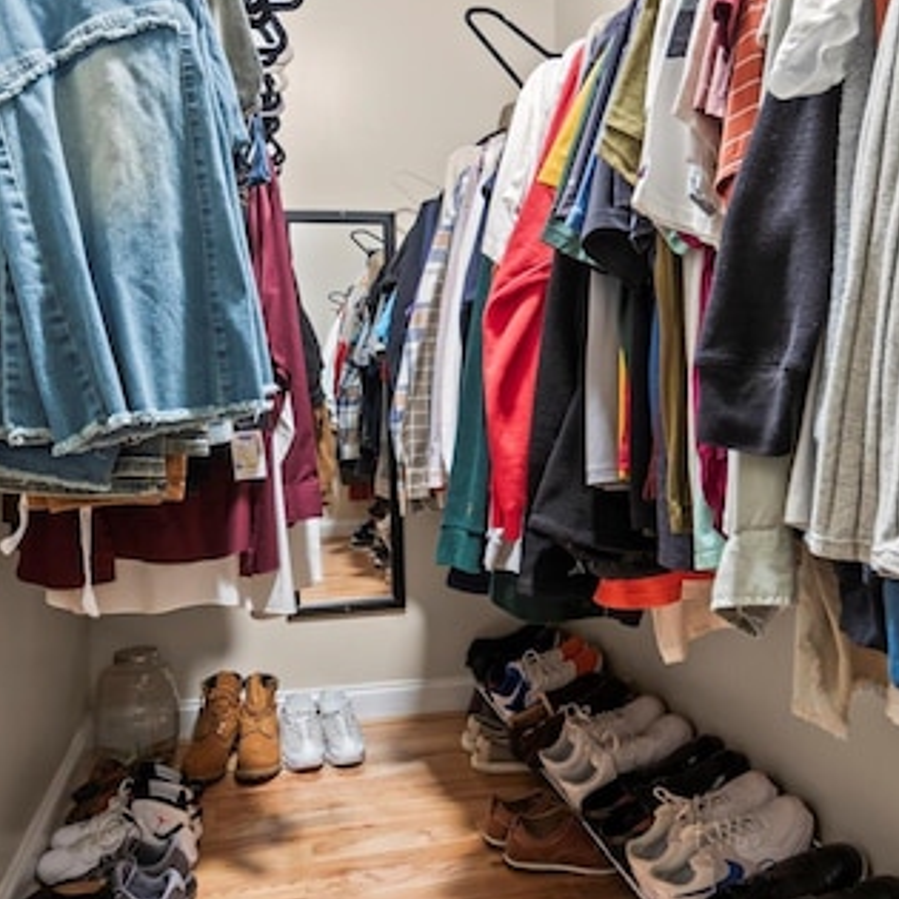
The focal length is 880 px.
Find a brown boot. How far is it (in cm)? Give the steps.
Position in the image: (215, 729)
Edge pixels: (201, 783), (229, 672)
Apparent size = √((229 - 201)² + (783 - 672)²) = 114 px
Actual size ≈ 25.0 cm
Depth = focal length × actual size / apparent size = 880 × 25.0 / 114 = 193.0 cm
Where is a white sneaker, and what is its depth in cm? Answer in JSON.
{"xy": [729, 857], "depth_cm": 134.3}
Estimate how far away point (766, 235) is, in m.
0.827
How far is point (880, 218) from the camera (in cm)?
75.2
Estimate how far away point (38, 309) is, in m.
0.832
